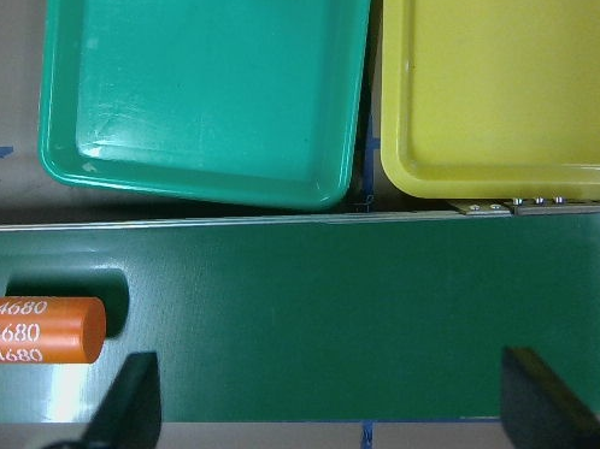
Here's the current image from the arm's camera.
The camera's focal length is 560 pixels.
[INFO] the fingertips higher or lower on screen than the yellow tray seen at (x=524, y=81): Lower
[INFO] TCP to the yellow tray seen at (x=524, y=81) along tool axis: 305 mm
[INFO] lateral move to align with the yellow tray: 181 mm to the right
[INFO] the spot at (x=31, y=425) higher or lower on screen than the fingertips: Lower
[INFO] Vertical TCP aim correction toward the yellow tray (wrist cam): Up
